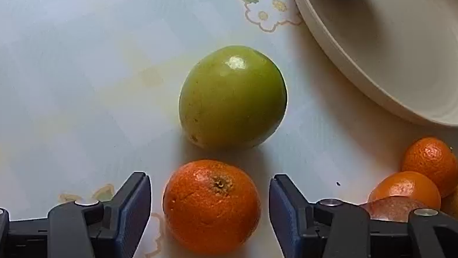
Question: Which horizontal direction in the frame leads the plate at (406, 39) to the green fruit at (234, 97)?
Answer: Left

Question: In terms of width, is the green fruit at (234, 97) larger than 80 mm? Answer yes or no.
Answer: No

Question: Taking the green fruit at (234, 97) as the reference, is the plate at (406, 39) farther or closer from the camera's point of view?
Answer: Farther

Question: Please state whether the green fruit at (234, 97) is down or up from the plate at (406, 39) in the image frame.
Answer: Down

